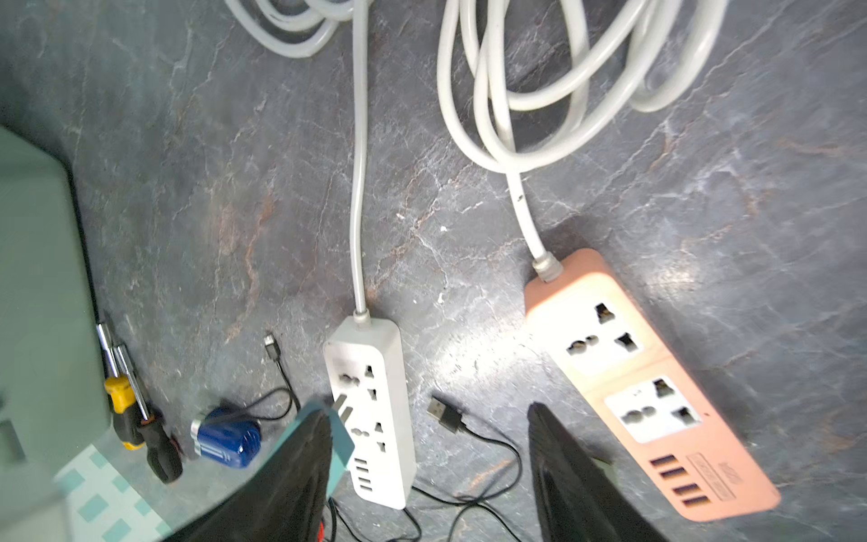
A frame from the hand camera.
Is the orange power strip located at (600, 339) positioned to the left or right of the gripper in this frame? right
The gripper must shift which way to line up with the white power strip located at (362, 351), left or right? left
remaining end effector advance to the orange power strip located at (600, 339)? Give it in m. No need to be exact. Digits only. 0.06
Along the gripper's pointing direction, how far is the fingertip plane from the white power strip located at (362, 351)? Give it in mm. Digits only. 101
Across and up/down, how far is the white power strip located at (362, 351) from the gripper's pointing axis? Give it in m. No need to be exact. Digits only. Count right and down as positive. [-0.05, 0.06]
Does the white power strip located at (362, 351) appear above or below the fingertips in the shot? above
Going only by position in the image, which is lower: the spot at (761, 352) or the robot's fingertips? the robot's fingertips
